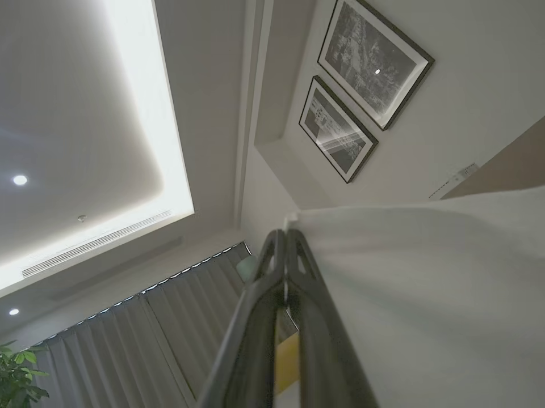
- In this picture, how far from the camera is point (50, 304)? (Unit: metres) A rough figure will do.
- That's 2.94 m.
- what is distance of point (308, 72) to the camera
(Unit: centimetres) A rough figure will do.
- I'd estimate 181 cm.
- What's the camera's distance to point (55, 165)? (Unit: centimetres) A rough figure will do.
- Roughly 197 cm from the viewpoint.
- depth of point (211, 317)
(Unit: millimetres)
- Roughly 3302 mm.
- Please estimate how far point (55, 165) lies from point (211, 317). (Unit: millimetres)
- Close to 2255 mm.
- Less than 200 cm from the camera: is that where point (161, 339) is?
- No.
